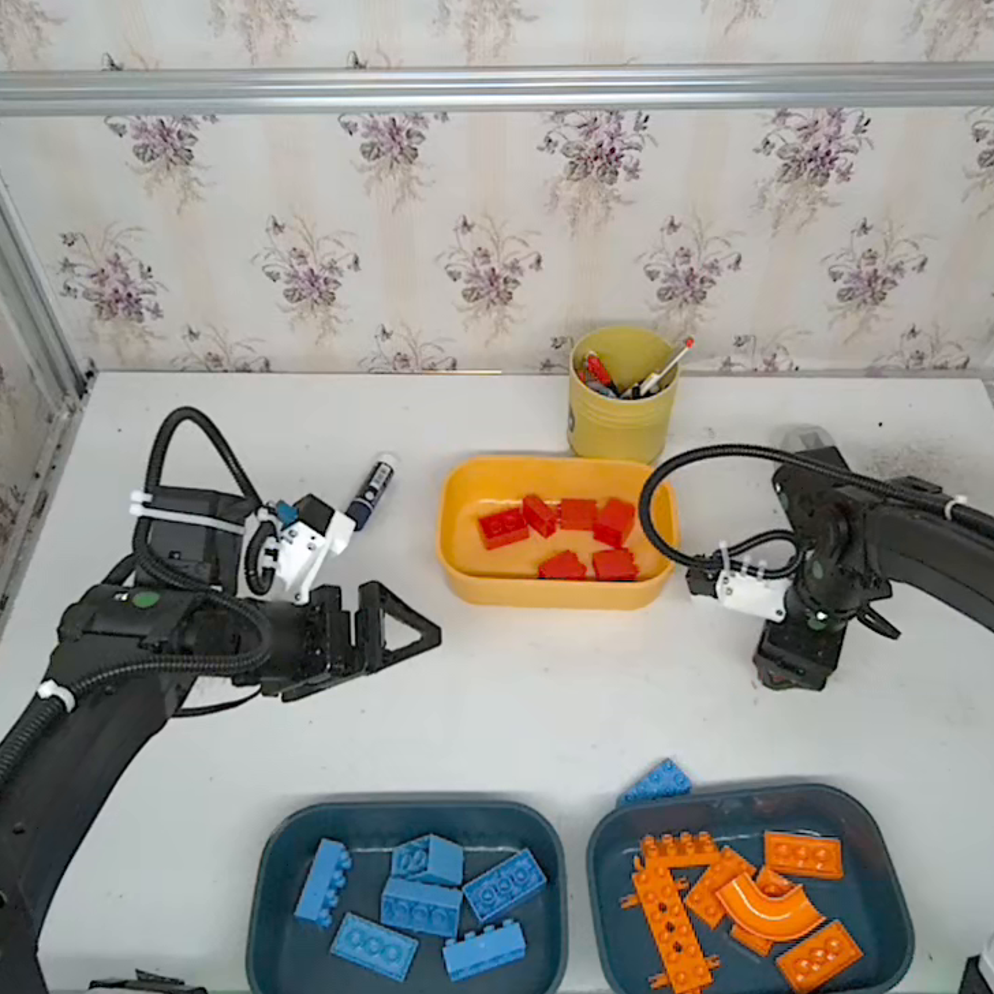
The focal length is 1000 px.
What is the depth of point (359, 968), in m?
0.788
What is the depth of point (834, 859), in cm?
84.8
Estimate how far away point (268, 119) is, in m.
1.030
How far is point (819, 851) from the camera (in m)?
0.851
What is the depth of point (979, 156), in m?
1.082
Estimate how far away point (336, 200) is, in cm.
109.7
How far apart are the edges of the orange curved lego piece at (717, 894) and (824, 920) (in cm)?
8.5
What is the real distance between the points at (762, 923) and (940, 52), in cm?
83.5
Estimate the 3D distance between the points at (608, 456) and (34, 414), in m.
0.695
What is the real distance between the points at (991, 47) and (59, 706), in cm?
100.7
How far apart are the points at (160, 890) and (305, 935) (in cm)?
13.6
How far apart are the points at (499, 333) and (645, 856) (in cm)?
65.1
